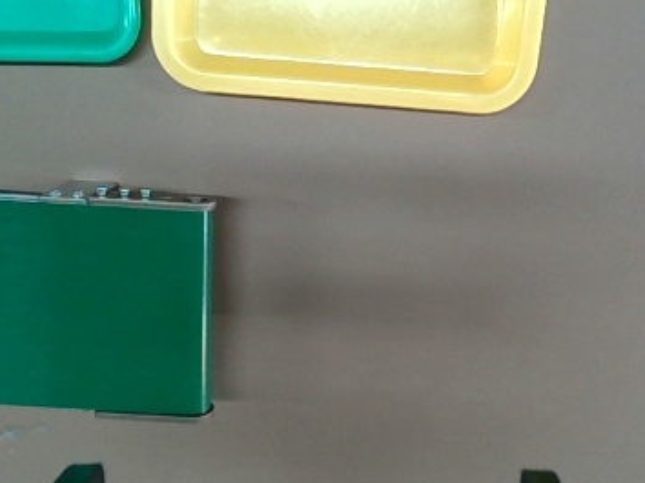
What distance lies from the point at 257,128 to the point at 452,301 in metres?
0.201

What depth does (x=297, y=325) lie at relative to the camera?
1.842 feet

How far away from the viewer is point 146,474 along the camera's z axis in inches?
23.74

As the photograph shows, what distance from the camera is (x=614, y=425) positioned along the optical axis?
1.878 feet

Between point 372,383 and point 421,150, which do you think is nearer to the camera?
point 421,150

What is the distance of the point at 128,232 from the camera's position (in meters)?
0.476

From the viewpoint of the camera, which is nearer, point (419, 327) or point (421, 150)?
point (421, 150)

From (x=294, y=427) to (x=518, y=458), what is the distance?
0.189 meters

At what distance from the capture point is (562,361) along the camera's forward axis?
560 millimetres

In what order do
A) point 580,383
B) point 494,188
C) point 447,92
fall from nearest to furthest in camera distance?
1. point 447,92
2. point 494,188
3. point 580,383

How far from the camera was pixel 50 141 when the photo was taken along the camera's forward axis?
53.3 cm

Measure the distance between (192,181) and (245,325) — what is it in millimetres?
120

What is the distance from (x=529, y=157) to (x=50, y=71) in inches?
14.04

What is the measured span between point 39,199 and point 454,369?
0.333 metres

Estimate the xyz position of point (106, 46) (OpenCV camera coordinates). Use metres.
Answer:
(-0.148, -0.135, 0.493)

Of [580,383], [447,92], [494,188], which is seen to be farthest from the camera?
[580,383]

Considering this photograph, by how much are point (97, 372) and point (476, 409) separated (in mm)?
296

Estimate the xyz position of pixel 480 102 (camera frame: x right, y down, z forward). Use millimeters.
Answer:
(111, -98, 489)

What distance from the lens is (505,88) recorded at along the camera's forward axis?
1.589ft

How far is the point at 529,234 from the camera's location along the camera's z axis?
53.4 cm

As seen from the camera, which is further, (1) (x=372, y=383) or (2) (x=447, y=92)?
(1) (x=372, y=383)

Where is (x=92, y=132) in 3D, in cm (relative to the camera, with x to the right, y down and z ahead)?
(-16.9, -8.1, 53.0)

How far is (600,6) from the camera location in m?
0.489
